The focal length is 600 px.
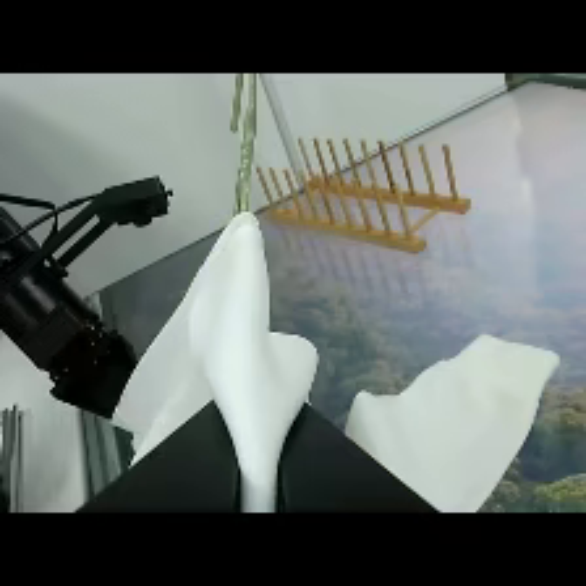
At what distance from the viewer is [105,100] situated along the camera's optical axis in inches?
49.36

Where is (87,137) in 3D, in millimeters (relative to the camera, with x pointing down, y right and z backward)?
(-395, -357, -1279)

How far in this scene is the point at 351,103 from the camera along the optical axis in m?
1.385

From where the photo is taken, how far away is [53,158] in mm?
1287

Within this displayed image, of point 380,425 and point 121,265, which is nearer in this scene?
point 380,425

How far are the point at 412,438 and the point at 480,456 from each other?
2.85 inches

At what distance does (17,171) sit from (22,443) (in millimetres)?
656

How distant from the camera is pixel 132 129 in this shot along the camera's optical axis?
1297 mm

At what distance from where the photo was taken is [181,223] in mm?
1437

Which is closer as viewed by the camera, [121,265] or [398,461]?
[398,461]

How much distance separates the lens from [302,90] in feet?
4.456

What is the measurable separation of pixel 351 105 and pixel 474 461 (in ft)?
3.445

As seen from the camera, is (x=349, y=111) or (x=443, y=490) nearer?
(x=443, y=490)

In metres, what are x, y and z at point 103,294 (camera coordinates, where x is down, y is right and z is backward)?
(-0.064, -0.353, -1.394)

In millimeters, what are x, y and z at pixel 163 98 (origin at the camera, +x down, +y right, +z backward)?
(-480, -195, -1281)

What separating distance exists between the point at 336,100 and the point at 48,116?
635 mm

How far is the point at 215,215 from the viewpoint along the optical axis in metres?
1.455

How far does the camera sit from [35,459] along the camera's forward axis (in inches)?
33.57

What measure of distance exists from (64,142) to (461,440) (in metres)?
1.048

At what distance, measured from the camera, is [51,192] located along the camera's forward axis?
1325 mm

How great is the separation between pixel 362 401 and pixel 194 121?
34.89 inches
